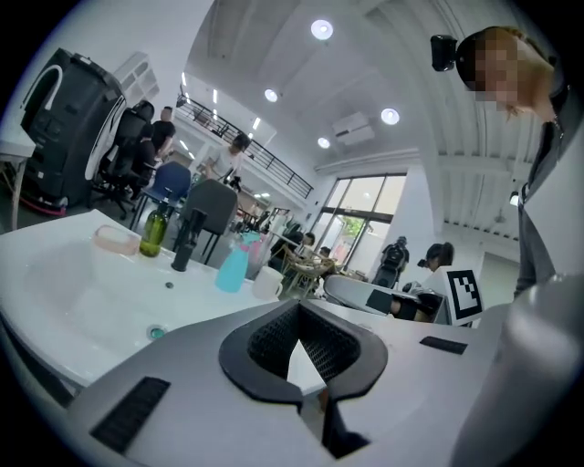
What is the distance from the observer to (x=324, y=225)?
555.4 centimetres

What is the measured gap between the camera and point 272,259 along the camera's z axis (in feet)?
6.911

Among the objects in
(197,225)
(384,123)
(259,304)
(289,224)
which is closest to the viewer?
(197,225)

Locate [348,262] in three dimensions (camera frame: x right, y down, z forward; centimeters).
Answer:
(163.5, 90.9, 405.3)

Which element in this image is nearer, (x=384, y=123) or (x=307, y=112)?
(x=384, y=123)

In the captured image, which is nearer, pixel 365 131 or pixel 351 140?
pixel 365 131

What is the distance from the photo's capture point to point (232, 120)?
4772mm

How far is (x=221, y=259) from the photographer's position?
1.698 meters

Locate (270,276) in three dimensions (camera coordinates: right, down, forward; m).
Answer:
(-0.079, 0.143, 0.431)

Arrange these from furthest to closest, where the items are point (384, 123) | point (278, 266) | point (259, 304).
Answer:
point (384, 123), point (278, 266), point (259, 304)

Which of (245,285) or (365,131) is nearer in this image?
(245,285)

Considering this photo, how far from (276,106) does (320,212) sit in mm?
4988

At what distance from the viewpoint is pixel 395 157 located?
11.629ft

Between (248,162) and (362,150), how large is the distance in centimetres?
461.0

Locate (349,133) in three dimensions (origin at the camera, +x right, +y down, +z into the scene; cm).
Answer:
(186.4, -338.2, 392.2)

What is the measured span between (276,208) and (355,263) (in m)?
5.101

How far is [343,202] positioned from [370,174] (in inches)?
62.21

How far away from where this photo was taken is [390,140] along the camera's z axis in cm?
363.2

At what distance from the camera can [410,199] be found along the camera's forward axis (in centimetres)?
299.3

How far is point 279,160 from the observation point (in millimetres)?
5762

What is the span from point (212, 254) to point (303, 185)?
225.77 inches

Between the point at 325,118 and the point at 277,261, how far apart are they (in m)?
5.500

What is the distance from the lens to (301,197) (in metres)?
6.432
